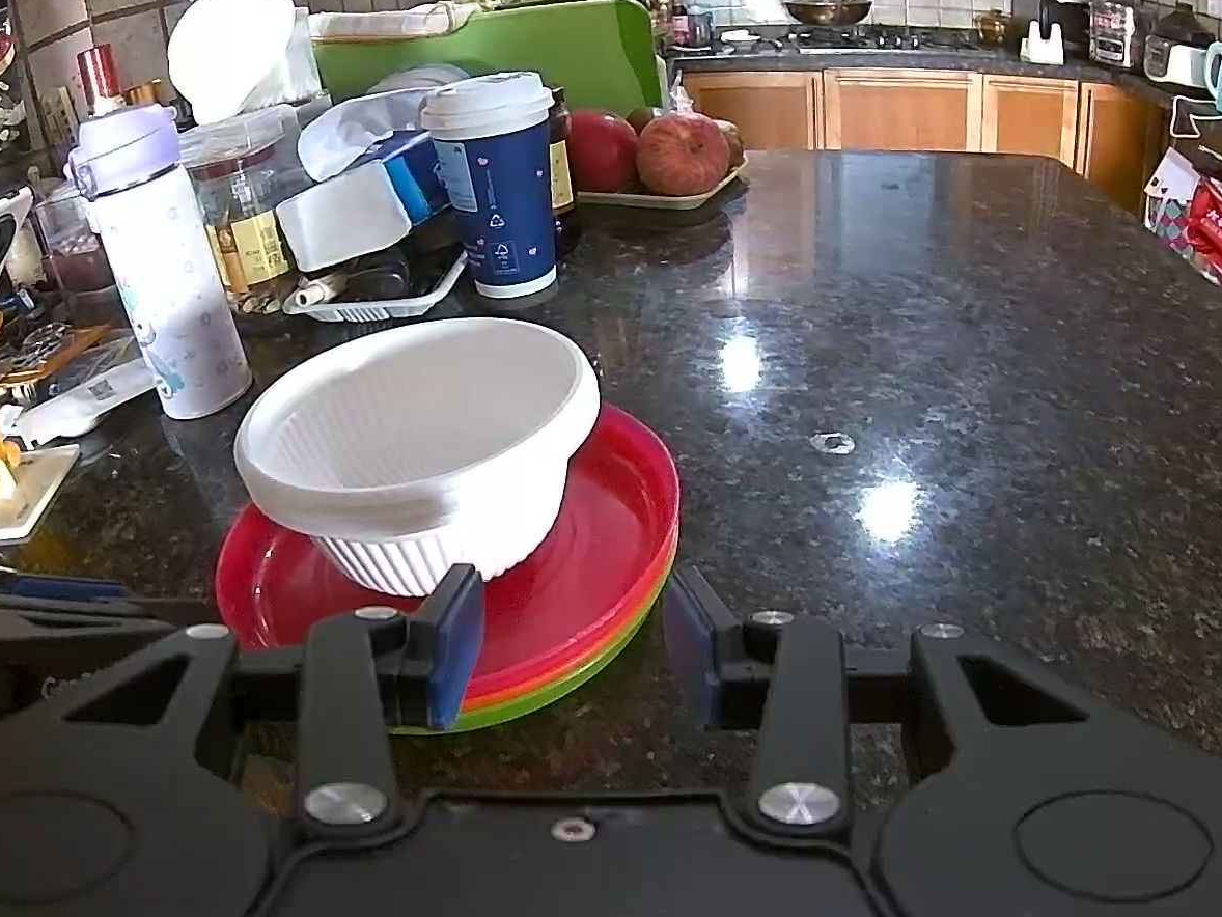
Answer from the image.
(1) Depth of the white bowl from the viewer in centimeters?
Solution: About 31.7 cm
(2) Could you work out the distance between the white bowl at pixel (x=417, y=448) and the blue paper cup at pixel (x=487, y=126) in centimeters?
Solution: About 25.2 cm
(3) I'd like to know the width of the blue paper cup. Give it in centimeters.
Solution: About 7.2 cm
(4) Along the viewing direction, how far away is the blue paper cup in centimeters?
Solution: About 47.6 cm
